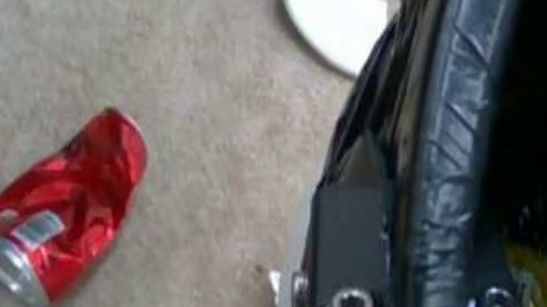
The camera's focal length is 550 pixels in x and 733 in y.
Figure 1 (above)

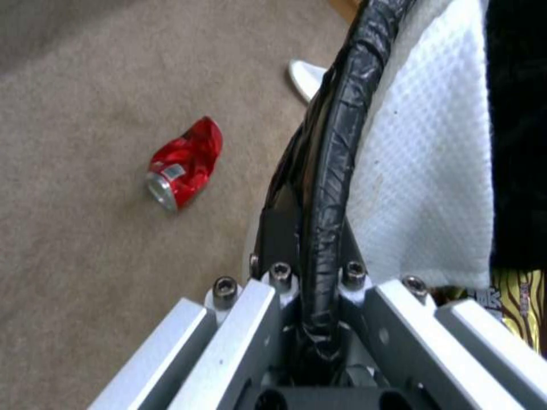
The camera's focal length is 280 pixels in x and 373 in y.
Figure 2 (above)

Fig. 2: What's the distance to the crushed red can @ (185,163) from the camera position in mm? Approx. 404mm
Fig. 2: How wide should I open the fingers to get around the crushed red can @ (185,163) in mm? Approx. 78mm
